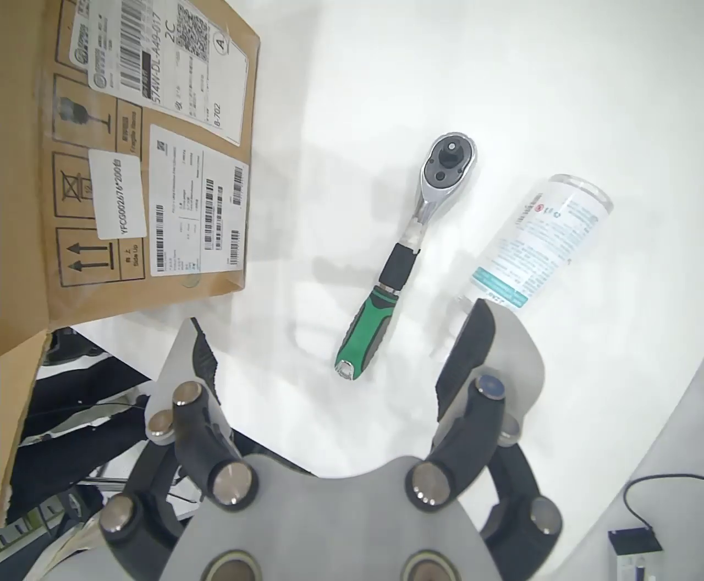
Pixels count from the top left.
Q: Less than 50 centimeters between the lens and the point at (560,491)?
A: yes
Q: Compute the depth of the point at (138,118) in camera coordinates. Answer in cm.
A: about 15.3 centimeters
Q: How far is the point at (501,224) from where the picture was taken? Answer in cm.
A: about 18.8 centimeters
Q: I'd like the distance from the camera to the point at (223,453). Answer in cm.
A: about 6.4 centimeters
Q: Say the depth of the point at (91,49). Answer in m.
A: about 0.118 meters
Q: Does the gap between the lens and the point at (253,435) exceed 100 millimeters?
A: yes
